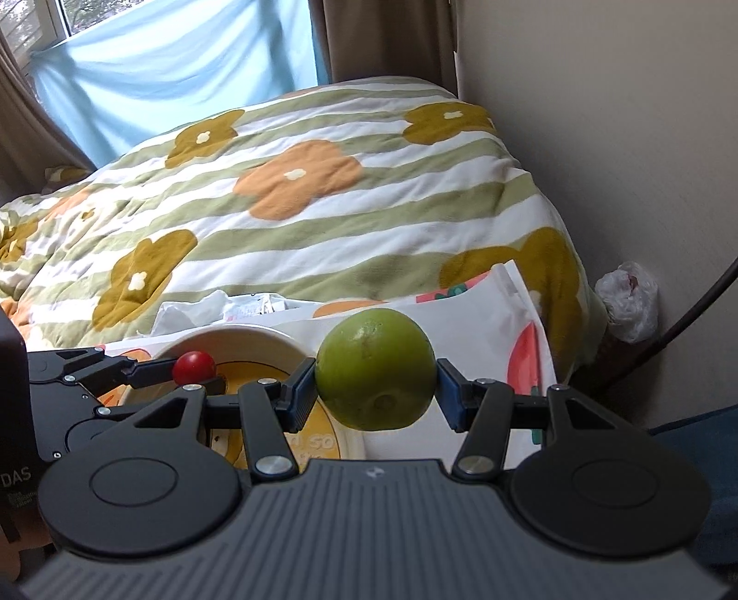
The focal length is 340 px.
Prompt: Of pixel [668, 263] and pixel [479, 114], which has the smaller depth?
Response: The nearer one is pixel [668, 263].

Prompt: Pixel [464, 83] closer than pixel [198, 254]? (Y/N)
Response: N

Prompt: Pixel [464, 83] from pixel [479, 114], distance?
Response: That's roughly 424 millimetres.

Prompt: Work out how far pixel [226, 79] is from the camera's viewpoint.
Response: 1135 millimetres from the camera.

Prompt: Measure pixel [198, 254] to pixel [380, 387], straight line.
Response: Estimated: 592 millimetres.

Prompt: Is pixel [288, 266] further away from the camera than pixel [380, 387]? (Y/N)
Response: Y

